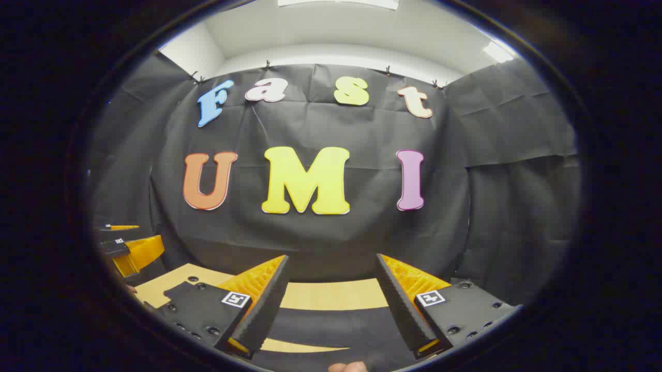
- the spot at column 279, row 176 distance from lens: 66 centimeters.
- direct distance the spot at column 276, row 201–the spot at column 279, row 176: 11 centimeters.
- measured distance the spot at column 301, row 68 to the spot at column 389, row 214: 104 centimeters.
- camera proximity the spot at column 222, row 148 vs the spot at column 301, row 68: The spot at column 222, row 148.
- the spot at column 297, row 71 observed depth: 72 centimeters.
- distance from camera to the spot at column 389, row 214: 70 centimeters.
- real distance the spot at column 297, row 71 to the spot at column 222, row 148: 66 centimeters.
